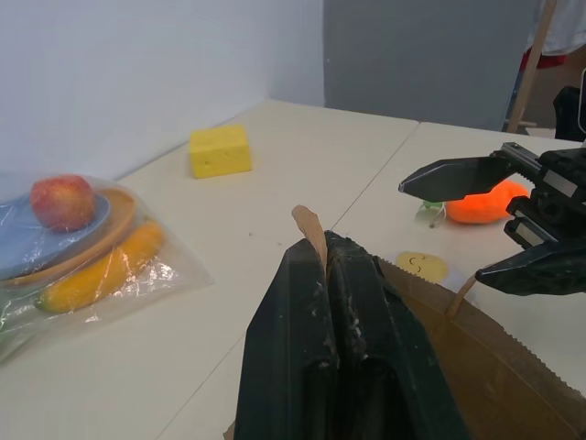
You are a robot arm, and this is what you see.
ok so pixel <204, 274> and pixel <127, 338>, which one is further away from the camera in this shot Pixel <204, 274>
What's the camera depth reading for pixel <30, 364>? About 33.8 centimeters
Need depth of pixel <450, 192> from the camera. About 21.7 centimeters
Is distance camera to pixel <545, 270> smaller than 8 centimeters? No
